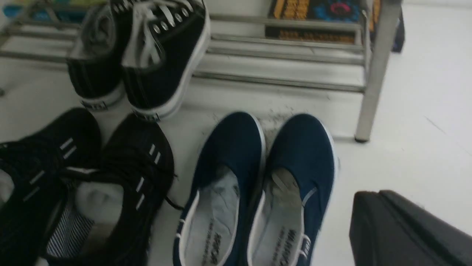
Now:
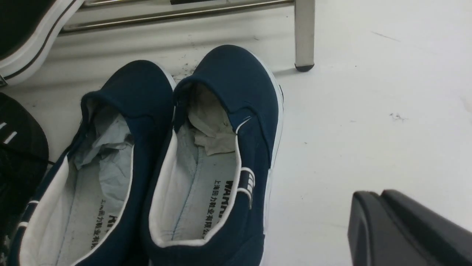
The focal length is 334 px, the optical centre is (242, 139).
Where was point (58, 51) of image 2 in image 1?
hidden
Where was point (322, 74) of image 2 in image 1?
[375, 150]
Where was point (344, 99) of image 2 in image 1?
[385, 178]
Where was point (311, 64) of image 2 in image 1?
[367, 139]
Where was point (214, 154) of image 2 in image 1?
[284, 205]
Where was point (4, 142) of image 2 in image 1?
[154, 161]
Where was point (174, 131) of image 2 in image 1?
[264, 192]
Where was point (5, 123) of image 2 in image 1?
[154, 145]
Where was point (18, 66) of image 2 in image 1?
[168, 109]
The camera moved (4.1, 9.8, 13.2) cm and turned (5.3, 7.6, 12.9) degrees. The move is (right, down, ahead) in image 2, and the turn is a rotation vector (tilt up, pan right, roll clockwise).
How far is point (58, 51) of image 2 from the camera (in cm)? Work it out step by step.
Same point in image 1: hidden, so can't triangulate
Depth by eye ≈ 49.6 cm
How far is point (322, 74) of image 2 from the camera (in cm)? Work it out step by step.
Same point in image 1: (375, 150)
Lens distortion: small
Corrected for the turn = (375, 150) rotated by (-5.3, -7.6, -12.9) degrees = (329, 156)
Shift in y = 156 - 74 = 82 px
Pixels from centre = 156 - 139 = 17 px
Depth = (focal length × move down - pixels from centre × move ahead) / shift = (334 × 9.8 - 17 × 13.2) / 82 = (3273.2 - 224.4) / 82 = 3048.8 / 82 = 37.2 cm
